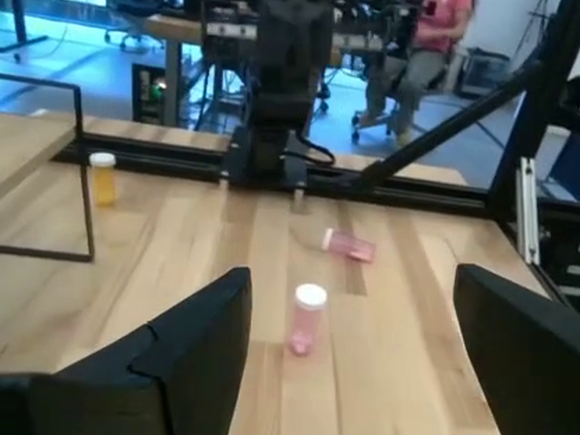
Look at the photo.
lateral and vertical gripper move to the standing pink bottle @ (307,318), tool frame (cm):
1.4 to the left and 16.2 down
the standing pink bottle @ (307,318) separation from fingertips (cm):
28.2
